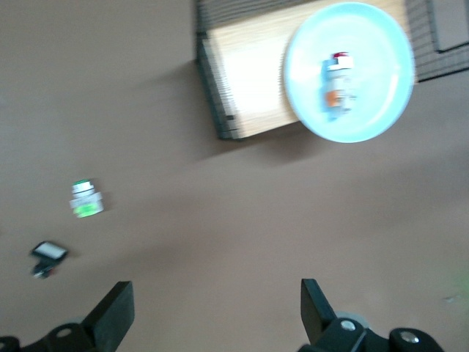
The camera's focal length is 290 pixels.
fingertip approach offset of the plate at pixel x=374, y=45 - 261 millimetres
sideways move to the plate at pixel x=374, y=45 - right by 207 millimetres
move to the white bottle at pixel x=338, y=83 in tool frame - right by 148 millimetres, up by 172 millimetres, forward by 235 millimetres
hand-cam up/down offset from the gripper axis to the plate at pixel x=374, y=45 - up by 232 millimetres
